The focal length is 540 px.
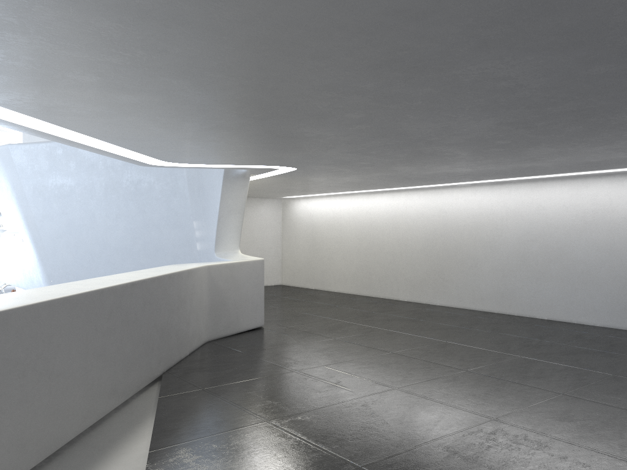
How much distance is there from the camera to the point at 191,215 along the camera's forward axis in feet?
56.9

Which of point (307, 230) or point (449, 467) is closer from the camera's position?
point (449, 467)

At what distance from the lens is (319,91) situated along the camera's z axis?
5695 millimetres

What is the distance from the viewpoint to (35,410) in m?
5.58

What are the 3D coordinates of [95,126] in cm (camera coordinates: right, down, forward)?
(-284, -141, 708)

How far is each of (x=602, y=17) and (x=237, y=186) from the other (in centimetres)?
1108

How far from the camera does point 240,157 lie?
34.3 ft

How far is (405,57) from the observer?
4658 millimetres

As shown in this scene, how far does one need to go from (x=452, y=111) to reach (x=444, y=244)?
1105 cm

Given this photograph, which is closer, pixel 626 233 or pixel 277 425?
pixel 277 425

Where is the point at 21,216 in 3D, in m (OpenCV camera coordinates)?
(-11.40, -0.70, 21.16)

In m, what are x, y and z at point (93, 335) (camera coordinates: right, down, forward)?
(-2.75, 1.25, 6.79)

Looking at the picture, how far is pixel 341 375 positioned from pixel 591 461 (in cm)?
418

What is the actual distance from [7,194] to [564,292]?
2078 centimetres

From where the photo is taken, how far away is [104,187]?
1898 cm

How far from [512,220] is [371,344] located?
6719 mm

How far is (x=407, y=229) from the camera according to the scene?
61.4 ft

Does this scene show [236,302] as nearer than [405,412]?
No

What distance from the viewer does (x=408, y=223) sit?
18.7 metres

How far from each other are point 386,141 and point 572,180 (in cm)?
776

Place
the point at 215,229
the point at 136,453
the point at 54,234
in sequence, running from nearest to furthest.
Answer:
the point at 136,453 → the point at 215,229 → the point at 54,234

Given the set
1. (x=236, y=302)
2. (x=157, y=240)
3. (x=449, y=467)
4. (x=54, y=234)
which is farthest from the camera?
(x=54, y=234)

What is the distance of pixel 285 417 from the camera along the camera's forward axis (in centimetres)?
704
